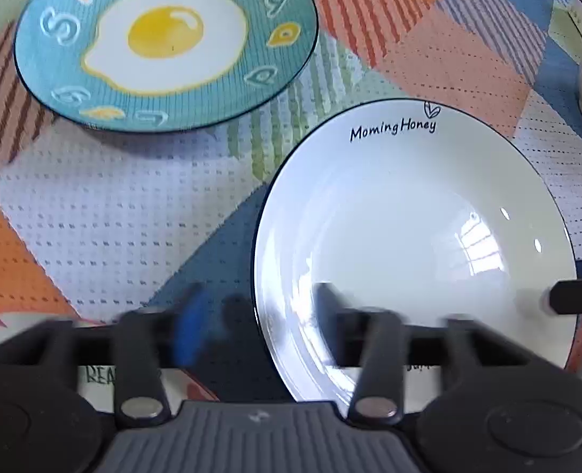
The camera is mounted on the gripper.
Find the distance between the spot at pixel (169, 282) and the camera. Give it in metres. 0.191 m
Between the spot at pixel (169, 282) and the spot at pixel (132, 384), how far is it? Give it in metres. 0.126 m
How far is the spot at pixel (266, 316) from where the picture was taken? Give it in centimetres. 16.7 cm
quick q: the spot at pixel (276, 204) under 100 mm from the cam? Nope
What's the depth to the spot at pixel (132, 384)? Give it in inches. 2.7 in
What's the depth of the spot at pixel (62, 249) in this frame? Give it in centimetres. 18.4 cm
